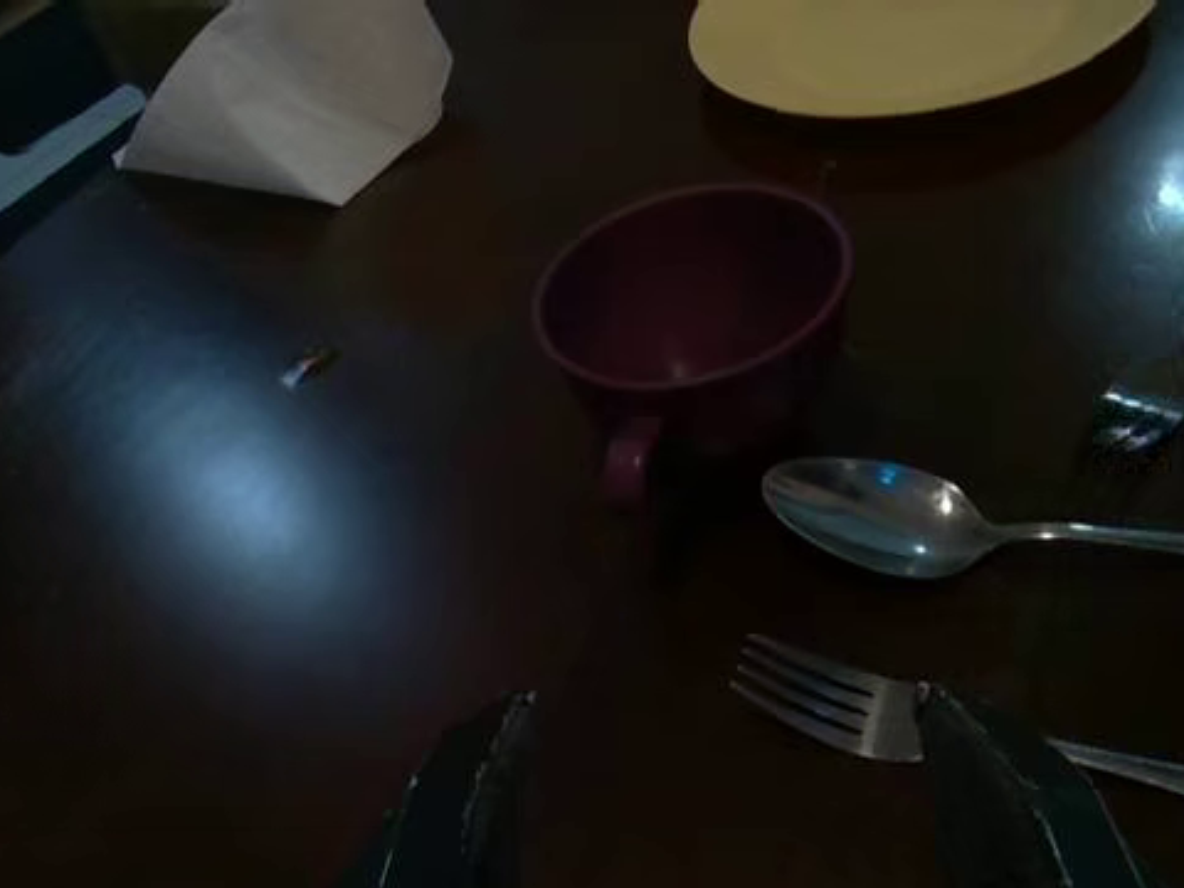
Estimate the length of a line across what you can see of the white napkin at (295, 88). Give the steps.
Real span: about 13.0 cm
Endpoints: (173, 67), (440, 113)
Span in the image = sqrt((440 - 173)^2 + (113 - 67)^2) = 271 px
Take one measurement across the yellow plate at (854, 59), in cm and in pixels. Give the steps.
Real span: about 17.4 cm
Endpoints: (694, 59), (1086, 59)
Span in the image = 1086 - 694 = 392 px
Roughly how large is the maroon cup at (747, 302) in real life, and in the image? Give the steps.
Real span: about 8.2 cm
Endpoints: (571, 382), (852, 255)
Span in the image = sqrt((852 - 571)^2 + (382 - 255)^2) = 308 px
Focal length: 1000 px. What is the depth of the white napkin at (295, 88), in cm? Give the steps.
Depth = focal length * real span / span in the image = 1000 * 13.0 / 271 = 48.0 cm
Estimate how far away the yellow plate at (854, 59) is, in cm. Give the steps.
Depth = focal length * real span / span in the image = 1000 * 17.4 / 392 = 44.4 cm
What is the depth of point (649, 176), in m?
0.437
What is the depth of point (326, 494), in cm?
35.6
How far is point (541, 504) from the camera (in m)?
0.324
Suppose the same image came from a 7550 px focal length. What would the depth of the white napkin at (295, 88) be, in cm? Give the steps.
Depth = focal length * real span / span in the image = 7550 * 13.0 / 271 = 362.2 cm
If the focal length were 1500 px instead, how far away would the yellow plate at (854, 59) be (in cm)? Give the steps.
Depth = focal length * real span / span in the image = 1500 * 17.4 / 392 = 66.6 cm
